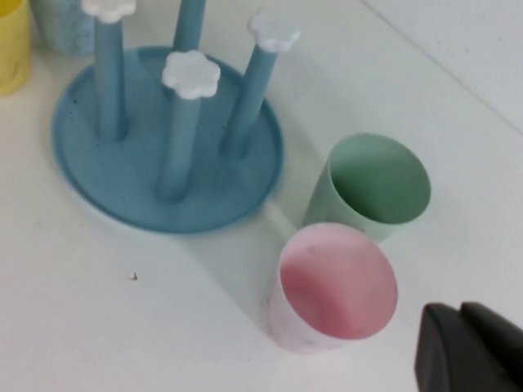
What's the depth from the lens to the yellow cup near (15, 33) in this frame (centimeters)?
It's about 35.5 centimeters away.
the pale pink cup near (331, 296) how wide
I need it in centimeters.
Approximately 8.8 centimeters.
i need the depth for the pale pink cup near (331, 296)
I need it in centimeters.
Its depth is about 37.0 centimeters.
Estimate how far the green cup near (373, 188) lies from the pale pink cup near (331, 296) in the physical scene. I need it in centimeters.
About 9.4 centimeters.
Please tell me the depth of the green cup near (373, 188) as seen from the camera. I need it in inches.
15.7 inches.
